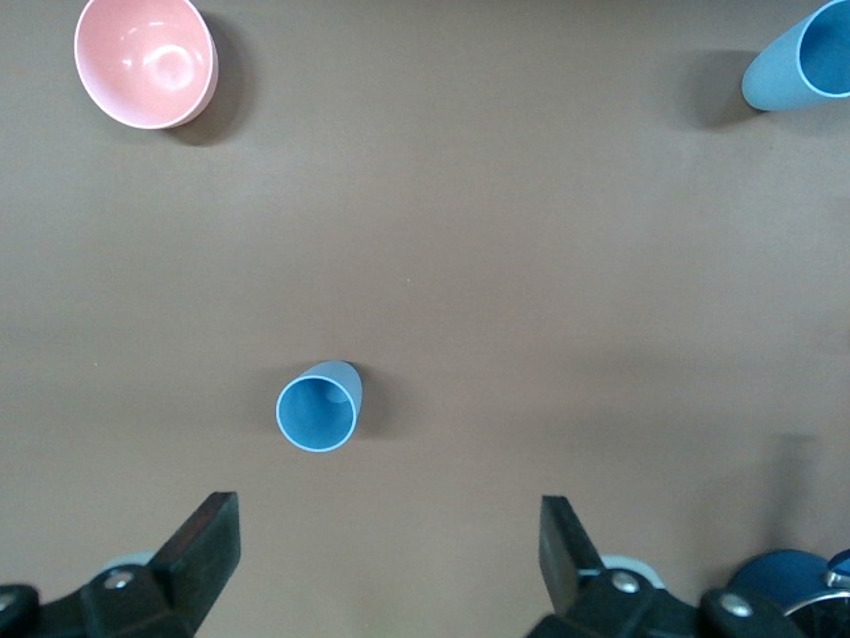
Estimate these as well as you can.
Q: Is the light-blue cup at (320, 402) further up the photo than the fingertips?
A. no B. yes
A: B
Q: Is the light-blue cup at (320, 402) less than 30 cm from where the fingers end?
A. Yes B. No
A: B
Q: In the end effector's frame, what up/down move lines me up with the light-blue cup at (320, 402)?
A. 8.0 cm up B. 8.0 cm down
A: B
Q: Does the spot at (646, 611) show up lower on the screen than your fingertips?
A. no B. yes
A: B
